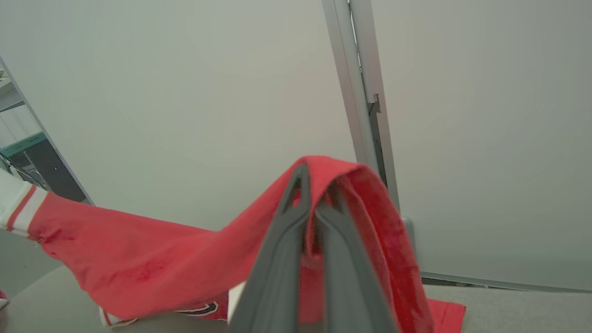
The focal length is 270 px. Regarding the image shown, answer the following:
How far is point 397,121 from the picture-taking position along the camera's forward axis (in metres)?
0.455

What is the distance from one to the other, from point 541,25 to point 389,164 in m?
0.300

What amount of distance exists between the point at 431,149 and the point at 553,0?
0.257 meters

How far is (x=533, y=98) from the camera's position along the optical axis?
0.361 meters

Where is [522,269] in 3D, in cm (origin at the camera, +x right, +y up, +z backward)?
(46.1, -21.1, -51.0)

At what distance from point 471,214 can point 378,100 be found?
0.285 metres

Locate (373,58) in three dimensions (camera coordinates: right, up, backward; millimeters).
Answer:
(125, 173, -418)

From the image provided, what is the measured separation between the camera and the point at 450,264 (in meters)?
0.570

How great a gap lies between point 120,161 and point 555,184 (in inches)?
39.47

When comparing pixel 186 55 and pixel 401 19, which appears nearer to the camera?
pixel 401 19

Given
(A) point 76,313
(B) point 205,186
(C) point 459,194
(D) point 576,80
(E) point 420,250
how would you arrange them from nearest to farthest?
(D) point 576,80 < (A) point 76,313 < (C) point 459,194 < (E) point 420,250 < (B) point 205,186

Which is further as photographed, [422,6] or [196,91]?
[196,91]

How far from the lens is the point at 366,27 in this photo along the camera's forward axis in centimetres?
39.9

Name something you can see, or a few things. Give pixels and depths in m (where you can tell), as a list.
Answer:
- upright metal post (355,82): 0.449 m
- red cloth (147,260)

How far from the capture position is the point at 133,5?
51.7 centimetres

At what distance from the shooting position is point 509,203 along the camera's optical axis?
0.453 metres

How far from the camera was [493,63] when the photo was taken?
0.359 meters

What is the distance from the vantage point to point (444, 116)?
1.386ft
